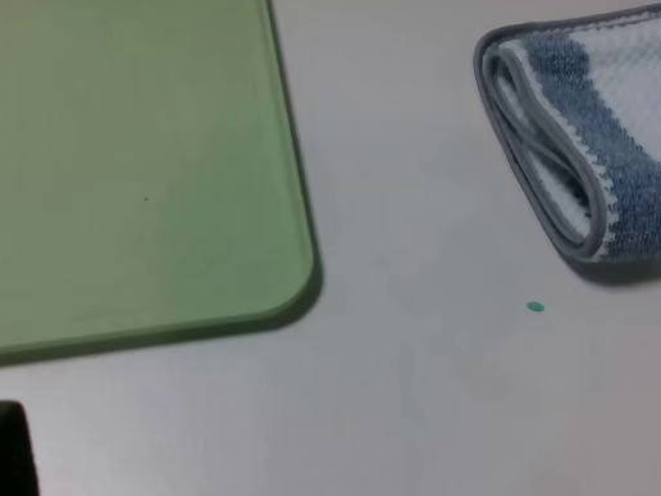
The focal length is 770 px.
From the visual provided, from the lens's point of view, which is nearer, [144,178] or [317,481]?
[317,481]

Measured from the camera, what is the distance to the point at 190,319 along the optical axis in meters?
0.388

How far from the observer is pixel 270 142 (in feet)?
1.479

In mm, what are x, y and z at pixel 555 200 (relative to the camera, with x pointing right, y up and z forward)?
(123, 26, 428)

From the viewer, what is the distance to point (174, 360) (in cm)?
37.9

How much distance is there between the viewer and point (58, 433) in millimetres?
107

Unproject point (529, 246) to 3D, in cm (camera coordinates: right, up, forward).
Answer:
(10.8, 0.1, 42.3)

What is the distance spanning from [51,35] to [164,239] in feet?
0.566

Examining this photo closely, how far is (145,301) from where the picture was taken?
392mm

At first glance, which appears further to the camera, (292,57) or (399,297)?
(292,57)

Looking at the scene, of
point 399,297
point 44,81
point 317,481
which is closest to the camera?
point 317,481

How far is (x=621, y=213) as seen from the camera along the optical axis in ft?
1.251

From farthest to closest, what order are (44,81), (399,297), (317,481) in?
1. (44,81)
2. (399,297)
3. (317,481)

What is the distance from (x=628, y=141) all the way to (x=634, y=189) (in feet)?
0.153

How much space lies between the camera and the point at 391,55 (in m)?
0.497

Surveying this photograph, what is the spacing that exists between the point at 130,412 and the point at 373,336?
123 mm

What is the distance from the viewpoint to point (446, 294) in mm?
405

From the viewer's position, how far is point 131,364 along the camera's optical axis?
1.240ft

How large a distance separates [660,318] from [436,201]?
0.131 metres

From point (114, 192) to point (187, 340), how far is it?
99 millimetres

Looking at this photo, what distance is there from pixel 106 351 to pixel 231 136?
145 millimetres

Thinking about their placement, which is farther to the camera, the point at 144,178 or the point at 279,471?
the point at 144,178

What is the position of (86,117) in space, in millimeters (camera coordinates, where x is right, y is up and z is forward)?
(-142, 76, 456)
